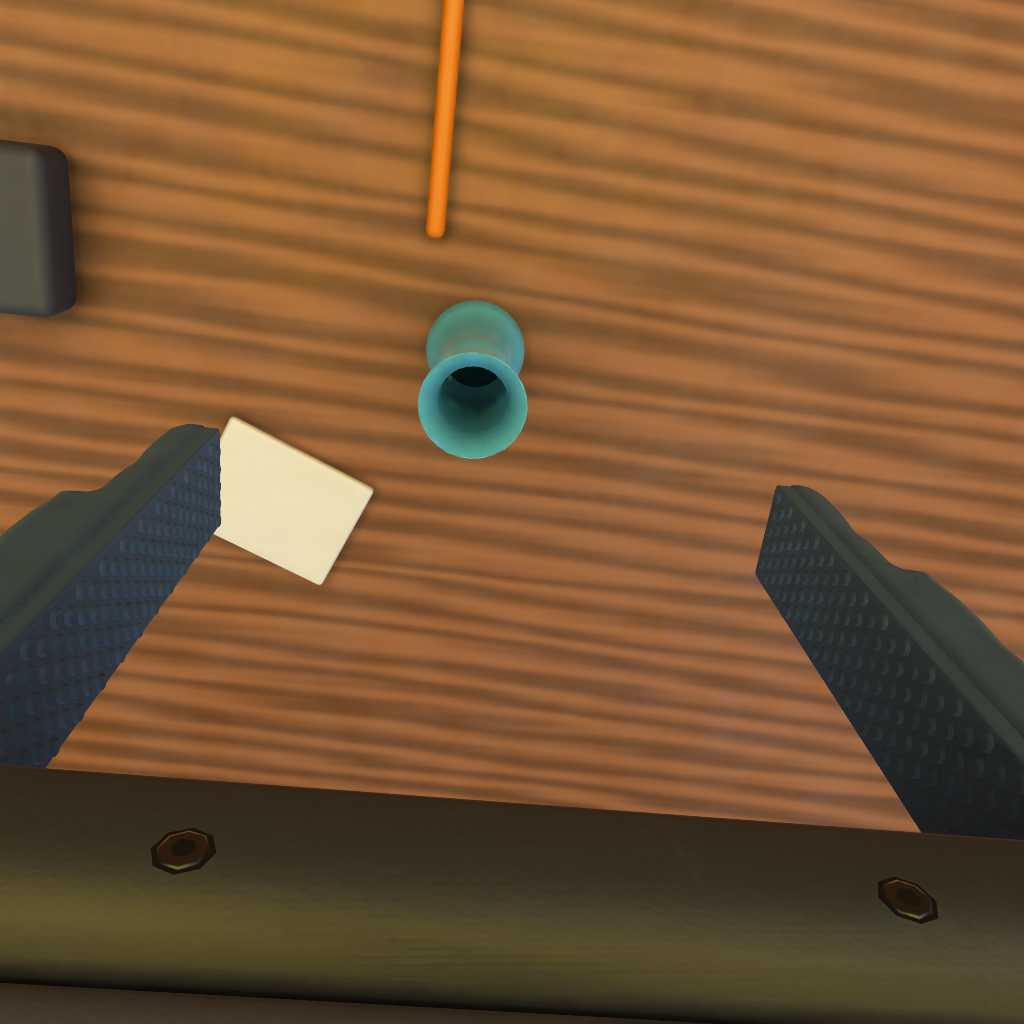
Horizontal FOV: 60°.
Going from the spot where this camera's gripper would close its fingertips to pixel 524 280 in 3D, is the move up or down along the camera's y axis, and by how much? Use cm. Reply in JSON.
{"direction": "up", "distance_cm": 13.6}

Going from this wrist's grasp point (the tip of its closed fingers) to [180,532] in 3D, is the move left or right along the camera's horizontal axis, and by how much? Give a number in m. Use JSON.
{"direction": "left", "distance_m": 0.063}

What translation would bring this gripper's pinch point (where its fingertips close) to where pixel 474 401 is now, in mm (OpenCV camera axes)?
(-18, -60, 287)

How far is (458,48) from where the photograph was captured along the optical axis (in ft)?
1.545

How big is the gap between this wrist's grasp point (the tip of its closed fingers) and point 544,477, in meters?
0.366

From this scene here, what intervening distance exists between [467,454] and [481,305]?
0.446 ft

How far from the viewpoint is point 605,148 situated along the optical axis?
0.500 metres

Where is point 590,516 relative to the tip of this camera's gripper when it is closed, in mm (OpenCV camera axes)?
(55, 5, 375)

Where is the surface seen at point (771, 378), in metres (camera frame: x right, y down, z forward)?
(0.163, -0.084, 0.552)

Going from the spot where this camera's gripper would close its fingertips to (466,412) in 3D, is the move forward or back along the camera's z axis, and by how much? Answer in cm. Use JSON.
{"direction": "forward", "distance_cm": 26.3}

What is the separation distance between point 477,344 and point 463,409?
0.121 feet

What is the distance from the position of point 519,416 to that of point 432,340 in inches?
5.18

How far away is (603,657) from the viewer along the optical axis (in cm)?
62.4

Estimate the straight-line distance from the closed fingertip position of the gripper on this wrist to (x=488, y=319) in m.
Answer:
0.329

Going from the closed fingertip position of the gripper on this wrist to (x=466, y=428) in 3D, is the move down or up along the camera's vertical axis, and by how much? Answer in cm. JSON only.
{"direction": "up", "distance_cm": 4.0}

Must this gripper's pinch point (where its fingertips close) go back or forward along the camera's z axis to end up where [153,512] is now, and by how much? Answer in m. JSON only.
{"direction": "back", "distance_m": 0.048}

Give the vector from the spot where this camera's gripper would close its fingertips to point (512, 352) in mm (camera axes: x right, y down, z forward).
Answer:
(3, -93, 316)

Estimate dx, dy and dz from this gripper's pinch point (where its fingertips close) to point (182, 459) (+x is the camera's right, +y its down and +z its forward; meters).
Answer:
(-0.063, -0.009, -0.031)

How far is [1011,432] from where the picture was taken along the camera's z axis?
57.0 centimetres

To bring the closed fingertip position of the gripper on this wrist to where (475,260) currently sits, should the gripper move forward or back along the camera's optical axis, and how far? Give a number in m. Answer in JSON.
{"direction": "forward", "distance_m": 0.312}
